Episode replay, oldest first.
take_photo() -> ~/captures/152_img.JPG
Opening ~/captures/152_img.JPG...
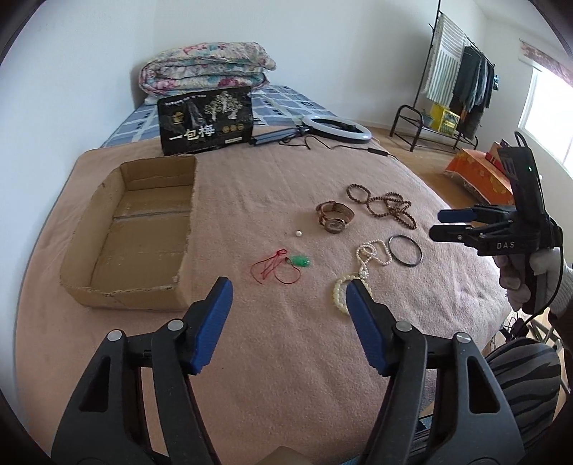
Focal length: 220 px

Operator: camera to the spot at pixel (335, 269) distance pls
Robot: About 29.6 cm
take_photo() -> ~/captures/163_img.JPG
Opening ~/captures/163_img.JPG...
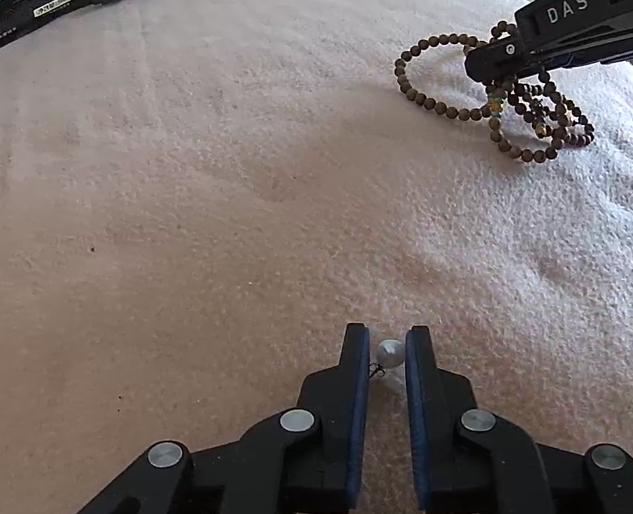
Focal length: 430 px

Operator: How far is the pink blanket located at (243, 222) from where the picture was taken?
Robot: About 16.4 cm
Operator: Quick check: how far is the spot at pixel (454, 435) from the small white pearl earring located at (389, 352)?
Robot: About 4.8 cm
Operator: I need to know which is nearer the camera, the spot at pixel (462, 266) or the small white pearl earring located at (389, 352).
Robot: The small white pearl earring located at (389, 352)
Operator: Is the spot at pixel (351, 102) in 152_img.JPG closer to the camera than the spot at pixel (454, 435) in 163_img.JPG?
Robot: Nope
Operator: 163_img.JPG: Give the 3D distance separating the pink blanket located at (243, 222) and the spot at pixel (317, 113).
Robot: About 7.9 cm
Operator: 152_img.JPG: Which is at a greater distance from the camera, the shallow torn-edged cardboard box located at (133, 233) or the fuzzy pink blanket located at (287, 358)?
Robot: The shallow torn-edged cardboard box
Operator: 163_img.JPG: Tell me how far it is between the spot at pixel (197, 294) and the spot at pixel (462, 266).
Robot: About 9.7 cm
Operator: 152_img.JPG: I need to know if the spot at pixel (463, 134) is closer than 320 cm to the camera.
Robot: Yep
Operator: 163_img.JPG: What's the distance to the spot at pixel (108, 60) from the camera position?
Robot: About 24.8 cm
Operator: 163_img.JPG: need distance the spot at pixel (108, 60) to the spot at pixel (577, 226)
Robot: About 30.2 cm
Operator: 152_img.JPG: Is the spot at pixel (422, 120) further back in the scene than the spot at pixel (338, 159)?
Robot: Yep
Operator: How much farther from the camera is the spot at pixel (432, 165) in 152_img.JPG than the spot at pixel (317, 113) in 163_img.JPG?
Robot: 137.4 cm
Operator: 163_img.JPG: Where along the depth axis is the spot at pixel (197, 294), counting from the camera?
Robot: About 14.4 cm
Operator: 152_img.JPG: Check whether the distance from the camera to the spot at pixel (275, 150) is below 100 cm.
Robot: Yep
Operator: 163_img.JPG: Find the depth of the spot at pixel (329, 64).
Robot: About 24.1 cm
